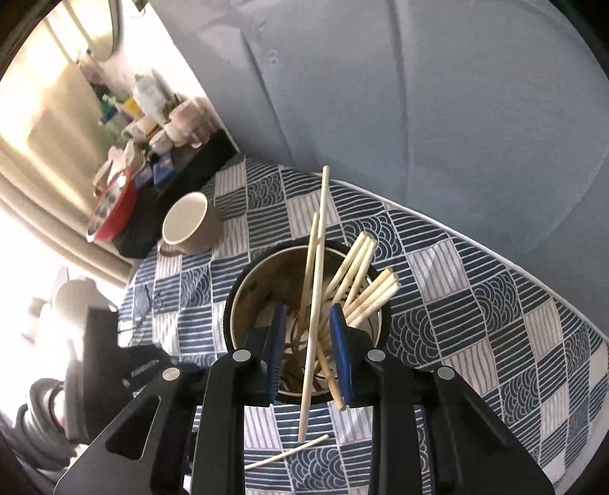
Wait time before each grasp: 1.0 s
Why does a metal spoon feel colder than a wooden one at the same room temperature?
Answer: Metal conducts heat away from your hand faster than wood does.
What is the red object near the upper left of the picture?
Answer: It is a red bowl with a lighter inside.
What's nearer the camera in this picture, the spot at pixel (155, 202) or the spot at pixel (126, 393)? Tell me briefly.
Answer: Looks like the spot at pixel (126, 393).
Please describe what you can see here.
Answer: My gripper is over a blue and white patchwork-patterned surface, with a dark-rimmed container of wooden sticks between its fingers, a pale cup nearby, bottles and a red bowl at the upper left, and a grey sheet behind.
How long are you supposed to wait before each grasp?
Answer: 1.0 s
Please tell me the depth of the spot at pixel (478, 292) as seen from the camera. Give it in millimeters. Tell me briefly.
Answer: Estimated at 251 millimeters.
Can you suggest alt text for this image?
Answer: A black two-fingered gripper with blue tips reaches toward a round container of pale sticks on a patterned surface.
